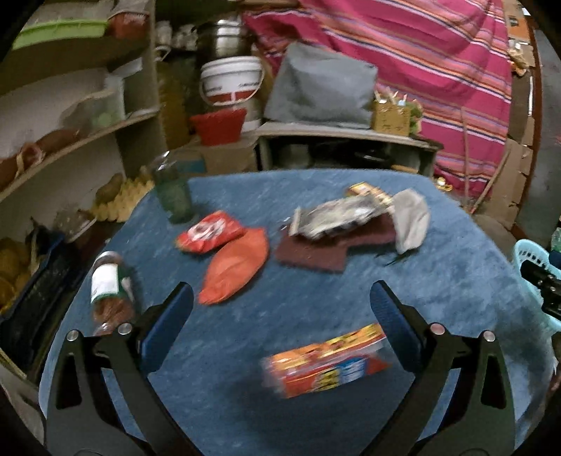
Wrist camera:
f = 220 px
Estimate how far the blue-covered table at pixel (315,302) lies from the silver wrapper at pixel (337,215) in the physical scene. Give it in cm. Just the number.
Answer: 10.5
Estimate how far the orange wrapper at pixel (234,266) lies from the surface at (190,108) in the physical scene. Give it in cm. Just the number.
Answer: 98.8
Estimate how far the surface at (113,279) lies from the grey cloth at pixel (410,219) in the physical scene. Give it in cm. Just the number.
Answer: 37.7
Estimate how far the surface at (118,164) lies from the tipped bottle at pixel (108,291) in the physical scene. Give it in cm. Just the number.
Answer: 81.7
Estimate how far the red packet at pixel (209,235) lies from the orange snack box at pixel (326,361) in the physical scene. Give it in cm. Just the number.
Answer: 22.7
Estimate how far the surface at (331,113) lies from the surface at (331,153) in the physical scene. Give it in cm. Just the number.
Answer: 21.7
